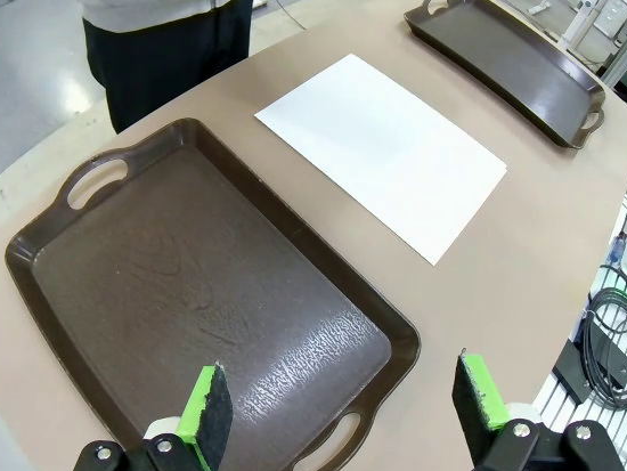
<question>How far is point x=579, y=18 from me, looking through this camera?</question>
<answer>roughly 62.1 in</answer>
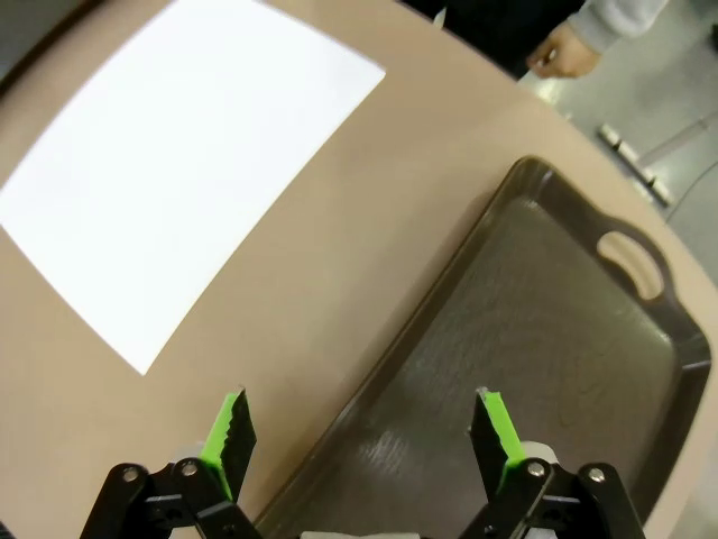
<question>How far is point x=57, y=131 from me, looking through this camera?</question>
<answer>roughly 10.3 in</answer>
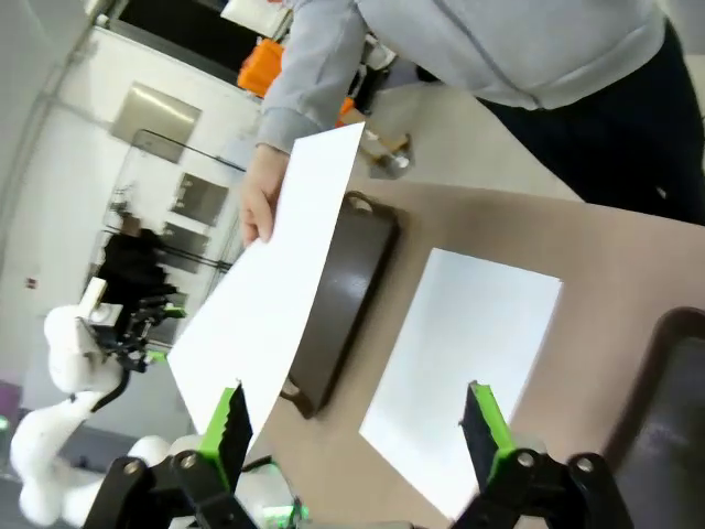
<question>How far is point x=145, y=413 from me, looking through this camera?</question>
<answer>roughly 152.7 in</answer>
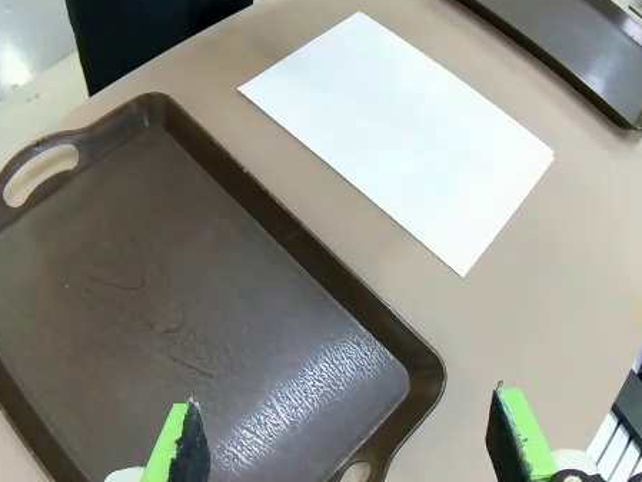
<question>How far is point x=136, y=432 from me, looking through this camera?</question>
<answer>roughly 14.2 in</answer>
